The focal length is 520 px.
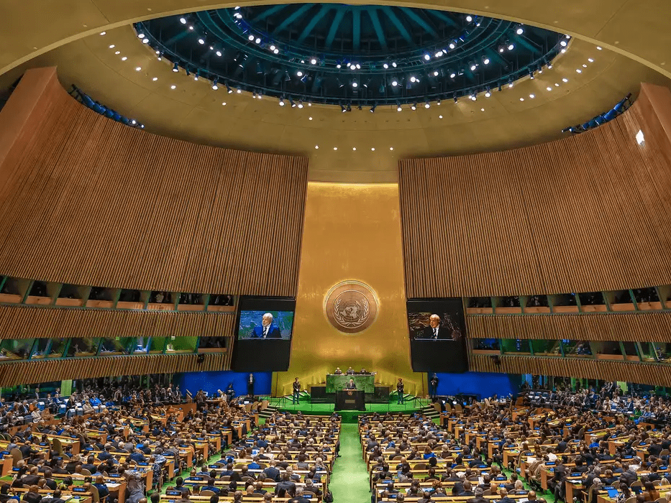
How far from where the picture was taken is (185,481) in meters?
9.46

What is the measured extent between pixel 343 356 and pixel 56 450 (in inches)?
562

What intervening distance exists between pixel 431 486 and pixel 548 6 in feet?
25.5

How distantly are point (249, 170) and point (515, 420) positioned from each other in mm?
12725

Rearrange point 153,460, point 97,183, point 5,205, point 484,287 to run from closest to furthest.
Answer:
1. point 153,460
2. point 5,205
3. point 97,183
4. point 484,287

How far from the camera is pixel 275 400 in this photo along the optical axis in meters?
22.7

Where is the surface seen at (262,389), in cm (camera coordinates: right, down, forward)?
(-326, 621, 2319)

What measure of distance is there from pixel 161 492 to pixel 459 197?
14.4 m

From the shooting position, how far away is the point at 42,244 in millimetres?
14627

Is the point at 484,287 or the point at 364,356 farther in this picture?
the point at 364,356

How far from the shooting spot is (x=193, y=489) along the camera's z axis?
843 cm

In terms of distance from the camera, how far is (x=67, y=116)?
14.5 metres

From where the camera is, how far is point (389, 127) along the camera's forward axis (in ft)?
64.9

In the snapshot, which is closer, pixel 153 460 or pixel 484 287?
pixel 153 460

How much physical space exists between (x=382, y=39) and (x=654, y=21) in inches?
495

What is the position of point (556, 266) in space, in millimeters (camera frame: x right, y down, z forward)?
(7679, 513, 17990)

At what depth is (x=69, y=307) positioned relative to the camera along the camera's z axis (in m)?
15.7

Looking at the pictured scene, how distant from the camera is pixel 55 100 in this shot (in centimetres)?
1389

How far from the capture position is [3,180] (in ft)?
41.7

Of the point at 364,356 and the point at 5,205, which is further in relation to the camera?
the point at 364,356

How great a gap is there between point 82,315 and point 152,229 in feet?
11.6

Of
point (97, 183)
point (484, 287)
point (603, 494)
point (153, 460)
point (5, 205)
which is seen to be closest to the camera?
point (603, 494)

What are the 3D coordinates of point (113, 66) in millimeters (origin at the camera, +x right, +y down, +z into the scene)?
(-6450, -5375, 15003)
